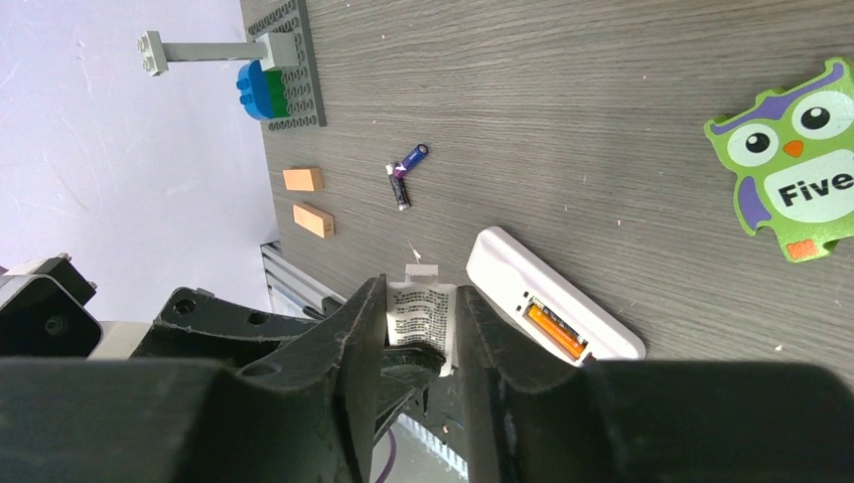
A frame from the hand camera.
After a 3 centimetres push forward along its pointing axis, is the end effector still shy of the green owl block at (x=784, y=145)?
Yep
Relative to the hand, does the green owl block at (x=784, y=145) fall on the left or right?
Right
